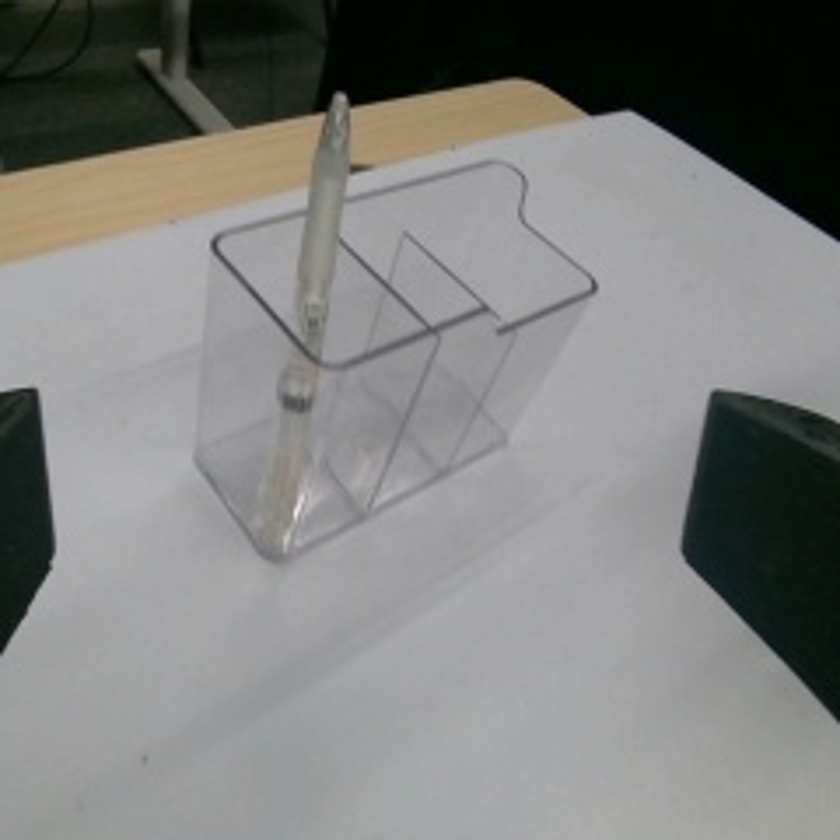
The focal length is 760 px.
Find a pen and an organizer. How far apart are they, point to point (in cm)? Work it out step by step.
Pen: pixel (285, 498), depth: about 25.0 cm
Organizer: pixel (337, 428), depth: about 22.4 cm
Offset across the image: about 2.9 cm
Depth offset = 25.0 - 22.4 = 2.6 cm
Straight-line distance = sqrt(offset across the image^2 + depth offset^2) = sqrt(2.9^2 + 2.6^2) = 3.9 cm
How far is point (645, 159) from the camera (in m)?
0.527
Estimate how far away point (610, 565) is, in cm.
29.7
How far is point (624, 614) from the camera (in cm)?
28.3
